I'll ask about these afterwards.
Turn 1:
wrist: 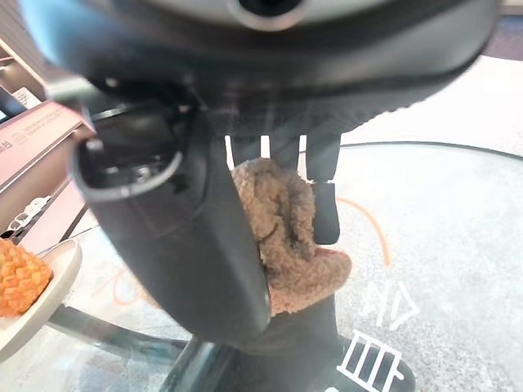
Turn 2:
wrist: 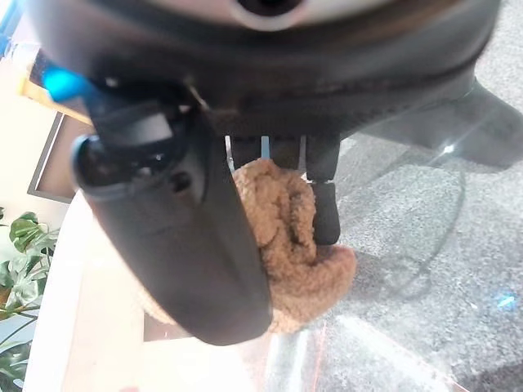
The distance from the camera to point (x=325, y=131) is 71 mm.
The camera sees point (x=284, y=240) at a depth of 91 mm.
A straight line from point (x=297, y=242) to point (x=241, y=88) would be 61 mm long.
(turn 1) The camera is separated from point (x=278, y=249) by 91 mm.
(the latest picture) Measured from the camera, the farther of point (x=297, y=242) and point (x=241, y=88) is point (x=297, y=242).
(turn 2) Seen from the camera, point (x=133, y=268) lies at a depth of 62 mm.
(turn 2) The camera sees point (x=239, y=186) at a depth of 89 mm.
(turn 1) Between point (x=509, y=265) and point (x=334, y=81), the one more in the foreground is point (x=334, y=81).
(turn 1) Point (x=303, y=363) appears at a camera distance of 135 mm.
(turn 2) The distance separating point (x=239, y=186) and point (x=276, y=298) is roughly 43 mm.
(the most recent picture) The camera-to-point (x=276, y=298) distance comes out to 91 mm.
